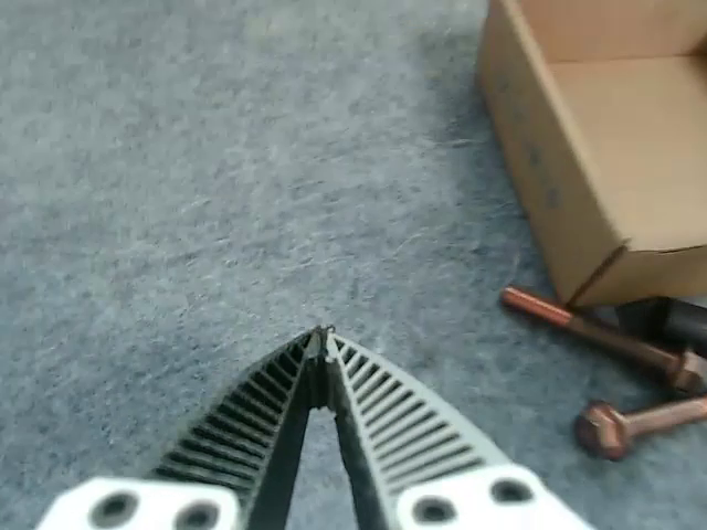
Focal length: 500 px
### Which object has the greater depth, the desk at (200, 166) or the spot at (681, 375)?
The desk at (200, 166) is more distant.

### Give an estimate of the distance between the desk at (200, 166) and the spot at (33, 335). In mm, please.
About 103 mm apart.

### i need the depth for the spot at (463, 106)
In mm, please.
Estimated at 264 mm.

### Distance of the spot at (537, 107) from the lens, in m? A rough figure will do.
The depth is 0.21 m.

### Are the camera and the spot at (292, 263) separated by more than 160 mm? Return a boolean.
true

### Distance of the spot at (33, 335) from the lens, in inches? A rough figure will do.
8 in.

